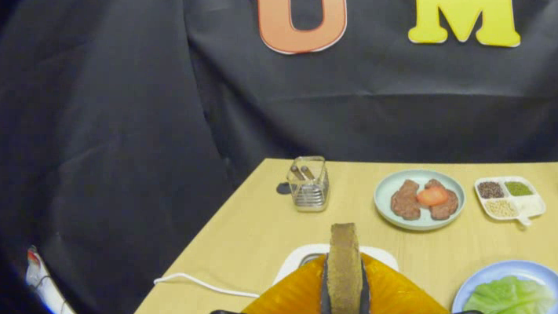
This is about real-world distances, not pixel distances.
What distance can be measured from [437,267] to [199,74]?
0.946 metres

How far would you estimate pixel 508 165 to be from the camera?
0.486m

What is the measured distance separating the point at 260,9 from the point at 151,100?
0.479m

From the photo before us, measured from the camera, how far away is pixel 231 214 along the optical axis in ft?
2.001

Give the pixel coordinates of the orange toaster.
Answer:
(384, 257)

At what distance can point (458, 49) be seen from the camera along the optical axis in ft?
1.714

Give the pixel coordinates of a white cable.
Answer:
[202,283]

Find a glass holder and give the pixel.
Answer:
[308, 183]

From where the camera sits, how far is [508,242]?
297mm

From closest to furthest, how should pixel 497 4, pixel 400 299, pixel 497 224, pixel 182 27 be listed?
pixel 400 299 → pixel 497 224 → pixel 497 4 → pixel 182 27

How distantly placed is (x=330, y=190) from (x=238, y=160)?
1.624ft

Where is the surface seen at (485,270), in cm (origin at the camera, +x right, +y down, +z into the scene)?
(29.9, 21.8, 25.6)

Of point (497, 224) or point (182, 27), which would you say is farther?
point (182, 27)

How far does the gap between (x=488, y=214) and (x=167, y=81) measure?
984mm

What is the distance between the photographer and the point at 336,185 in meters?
0.635

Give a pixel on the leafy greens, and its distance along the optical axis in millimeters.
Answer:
(511,302), 176 millimeters

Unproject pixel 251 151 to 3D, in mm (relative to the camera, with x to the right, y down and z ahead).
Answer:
(-106, -25, 965)

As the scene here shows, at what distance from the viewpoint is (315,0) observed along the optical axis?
62.3 cm

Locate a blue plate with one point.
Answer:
[551,282]

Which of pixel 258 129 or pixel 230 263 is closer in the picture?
pixel 230 263

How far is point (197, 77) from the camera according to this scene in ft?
2.799

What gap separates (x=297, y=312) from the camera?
0.079 m

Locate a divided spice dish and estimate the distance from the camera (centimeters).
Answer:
(508, 197), 37.6 centimeters
